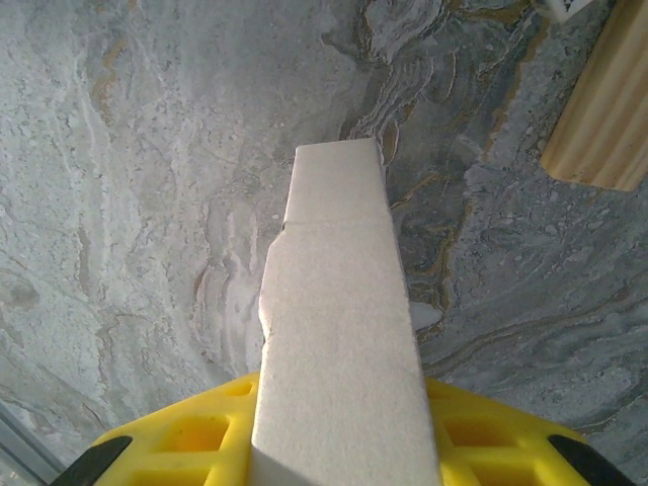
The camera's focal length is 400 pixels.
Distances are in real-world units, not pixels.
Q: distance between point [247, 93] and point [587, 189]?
13.4 cm
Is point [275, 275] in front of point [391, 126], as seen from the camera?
yes
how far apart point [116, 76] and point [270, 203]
7.2 cm
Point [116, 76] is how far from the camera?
14.0 cm
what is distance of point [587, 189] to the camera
15.2 cm
